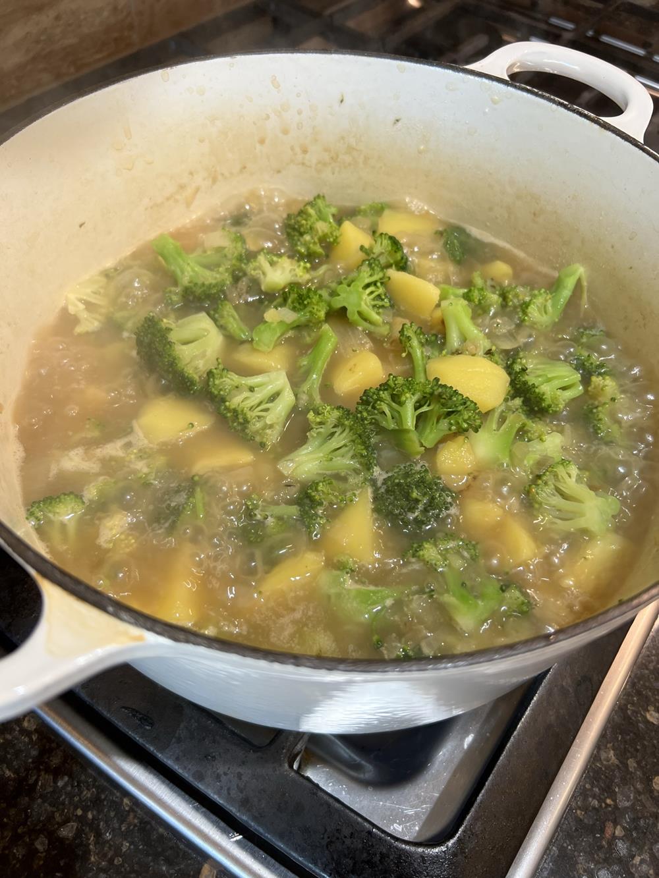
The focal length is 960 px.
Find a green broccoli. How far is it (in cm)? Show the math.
Location: (468, 583)
Edges: (416, 543), (506, 616)
Apparent span = √((506 − 416)² + (616 − 543)²) = 116 px
Real span ≈ 4.7 cm
Distance from the camera = focal length × real span ÷ apparent span = 960 × 4.7 ÷ 116 = 38.9 cm
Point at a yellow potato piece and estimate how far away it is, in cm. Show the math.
Location: (472, 377)
Edges: (429, 360), (505, 392)
Apparent span = √((505 − 429)² + (392 − 360)²) = 82 px
Real span ≈ 3.8 cm
Distance from the camera = focal length × real span ÷ apparent span = 960 × 3.8 ÷ 82 = 44.5 cm
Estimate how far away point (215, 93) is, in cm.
50.8
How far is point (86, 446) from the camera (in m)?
0.429
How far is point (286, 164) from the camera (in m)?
0.552
